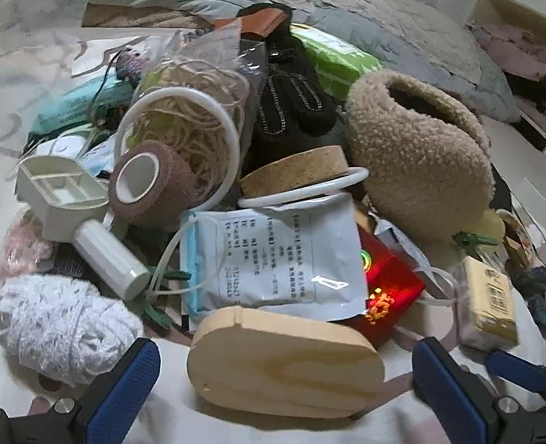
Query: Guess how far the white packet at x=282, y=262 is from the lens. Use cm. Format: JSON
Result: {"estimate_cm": 14.9}
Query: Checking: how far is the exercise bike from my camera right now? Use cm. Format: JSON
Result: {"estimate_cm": null}
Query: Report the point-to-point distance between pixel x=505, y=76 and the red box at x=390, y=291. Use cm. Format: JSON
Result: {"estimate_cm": 144.2}
